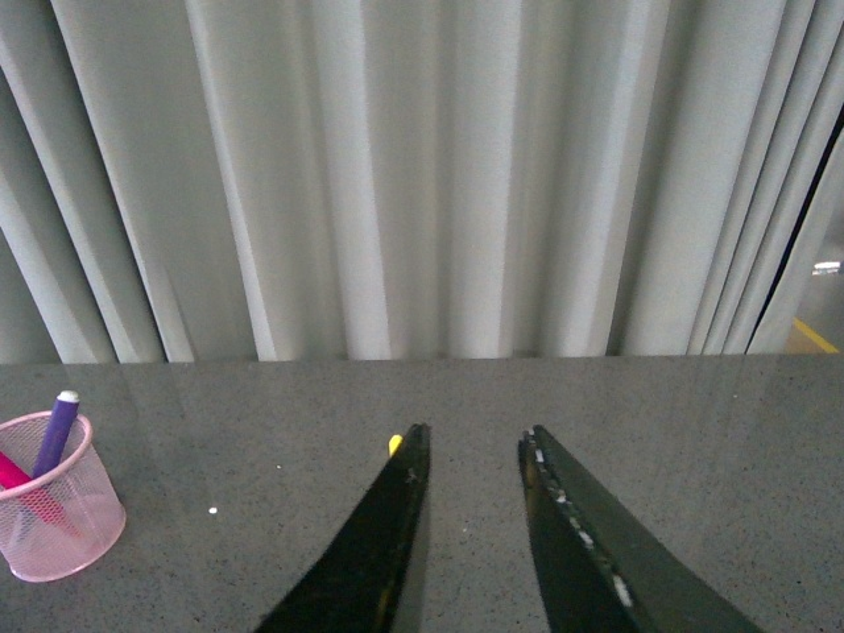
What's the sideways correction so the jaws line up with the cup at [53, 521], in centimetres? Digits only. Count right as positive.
-27.2
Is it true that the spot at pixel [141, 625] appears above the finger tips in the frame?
no
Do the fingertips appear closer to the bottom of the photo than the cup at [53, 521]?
no
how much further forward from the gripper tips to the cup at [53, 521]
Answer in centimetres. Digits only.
17.3
